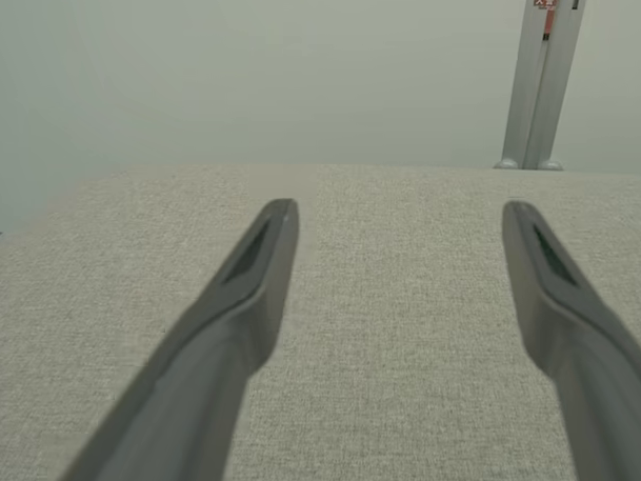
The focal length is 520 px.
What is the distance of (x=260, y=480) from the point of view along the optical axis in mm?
221

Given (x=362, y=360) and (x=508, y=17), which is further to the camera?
(x=508, y=17)

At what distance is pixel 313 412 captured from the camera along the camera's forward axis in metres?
0.243

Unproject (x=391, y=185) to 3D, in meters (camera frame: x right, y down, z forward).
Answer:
(0.059, -0.045, 0.420)

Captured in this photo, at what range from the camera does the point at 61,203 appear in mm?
437

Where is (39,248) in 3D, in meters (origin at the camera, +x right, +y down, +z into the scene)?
(-0.192, 0.005, 0.379)

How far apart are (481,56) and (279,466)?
61.0cm

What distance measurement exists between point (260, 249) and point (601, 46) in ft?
2.389

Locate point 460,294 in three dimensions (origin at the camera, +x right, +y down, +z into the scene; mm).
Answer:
(83, 32, 299)

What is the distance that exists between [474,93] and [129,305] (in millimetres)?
561

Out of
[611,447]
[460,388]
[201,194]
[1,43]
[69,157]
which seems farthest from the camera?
[69,157]

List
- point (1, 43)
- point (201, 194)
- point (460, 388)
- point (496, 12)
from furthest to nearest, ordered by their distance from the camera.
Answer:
point (1, 43) → point (496, 12) → point (201, 194) → point (460, 388)

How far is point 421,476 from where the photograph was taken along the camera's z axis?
8.47 inches

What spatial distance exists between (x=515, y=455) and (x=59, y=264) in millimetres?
298

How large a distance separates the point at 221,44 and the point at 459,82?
33.3 centimetres

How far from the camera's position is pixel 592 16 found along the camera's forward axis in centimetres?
62.1

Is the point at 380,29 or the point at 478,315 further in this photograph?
the point at 380,29

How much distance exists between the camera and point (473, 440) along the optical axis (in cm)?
22.5

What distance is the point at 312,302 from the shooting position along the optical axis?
0.986 ft

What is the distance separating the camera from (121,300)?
0.317 meters

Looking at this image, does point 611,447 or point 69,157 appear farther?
point 69,157

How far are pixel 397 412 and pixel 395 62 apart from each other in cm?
55.5

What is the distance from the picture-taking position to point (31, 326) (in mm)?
308
